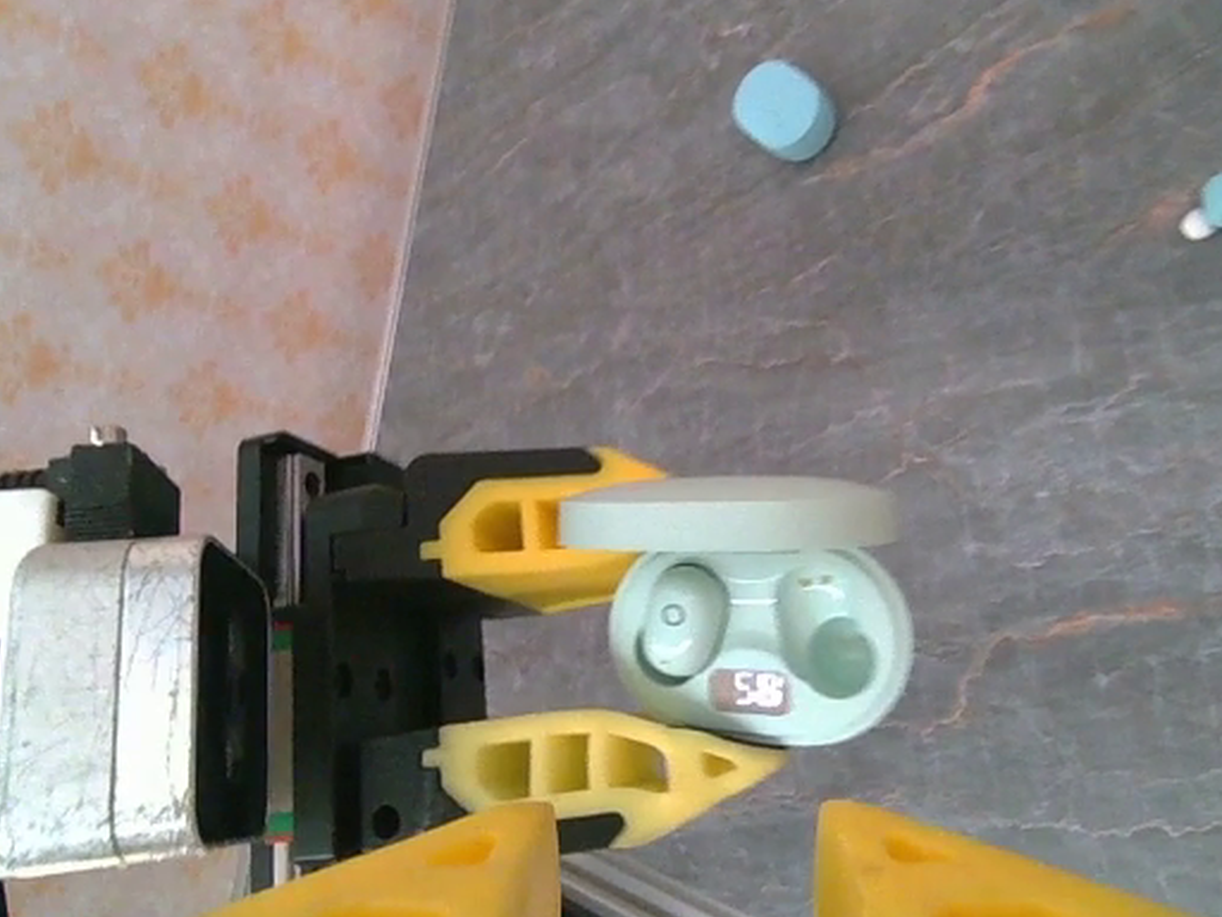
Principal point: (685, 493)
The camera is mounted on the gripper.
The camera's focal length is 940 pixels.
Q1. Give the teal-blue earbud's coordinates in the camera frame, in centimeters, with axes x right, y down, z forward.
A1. (5.2, -20.2, 49.0)

